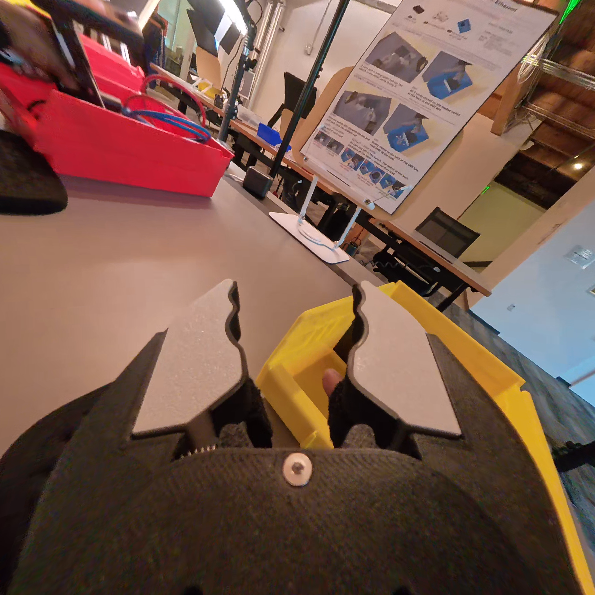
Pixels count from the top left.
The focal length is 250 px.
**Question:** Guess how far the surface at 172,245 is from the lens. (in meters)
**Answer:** About 0.354 m from the camera.

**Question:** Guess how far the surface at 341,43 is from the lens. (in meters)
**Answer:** About 4.249 m from the camera.

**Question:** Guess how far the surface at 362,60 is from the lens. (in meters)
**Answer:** About 0.564 m from the camera.

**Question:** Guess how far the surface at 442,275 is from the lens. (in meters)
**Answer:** About 1.629 m from the camera.

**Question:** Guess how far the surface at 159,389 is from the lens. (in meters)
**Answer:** About 0.070 m from the camera.

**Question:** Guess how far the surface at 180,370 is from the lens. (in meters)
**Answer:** About 0.075 m from the camera.

